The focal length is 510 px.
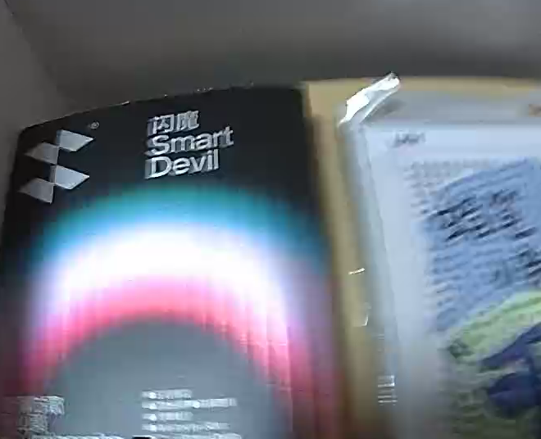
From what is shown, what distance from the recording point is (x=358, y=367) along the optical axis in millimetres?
129

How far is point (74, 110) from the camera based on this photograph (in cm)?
21.3

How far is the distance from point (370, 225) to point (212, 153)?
2.04 inches

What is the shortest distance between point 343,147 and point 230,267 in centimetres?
5.5

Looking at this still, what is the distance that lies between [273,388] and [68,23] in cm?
14.9

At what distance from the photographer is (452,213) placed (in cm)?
14.6

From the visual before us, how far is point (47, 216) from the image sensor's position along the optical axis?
14.9cm

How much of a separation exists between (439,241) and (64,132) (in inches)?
4.98

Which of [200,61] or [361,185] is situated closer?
[361,185]

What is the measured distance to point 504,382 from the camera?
12.4 centimetres

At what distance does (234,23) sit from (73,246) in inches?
3.98

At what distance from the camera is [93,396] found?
0.12 meters

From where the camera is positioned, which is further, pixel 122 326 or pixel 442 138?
pixel 442 138

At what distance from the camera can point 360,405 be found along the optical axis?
0.408 feet

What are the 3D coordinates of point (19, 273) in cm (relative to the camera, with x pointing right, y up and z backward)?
(-7.8, -1.4, -14.2)

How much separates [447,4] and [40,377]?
0.624 ft

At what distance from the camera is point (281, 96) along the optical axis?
0.16 meters

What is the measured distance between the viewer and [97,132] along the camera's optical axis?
16.1 centimetres

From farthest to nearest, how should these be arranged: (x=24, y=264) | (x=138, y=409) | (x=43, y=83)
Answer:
(x=43, y=83) → (x=24, y=264) → (x=138, y=409)

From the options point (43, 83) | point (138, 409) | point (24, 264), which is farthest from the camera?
point (43, 83)

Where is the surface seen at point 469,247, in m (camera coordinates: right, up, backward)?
(0.058, -0.006, -0.141)

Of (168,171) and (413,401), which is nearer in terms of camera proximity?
(413,401)

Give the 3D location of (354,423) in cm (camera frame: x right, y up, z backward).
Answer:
(2.2, -5.3, -12.2)
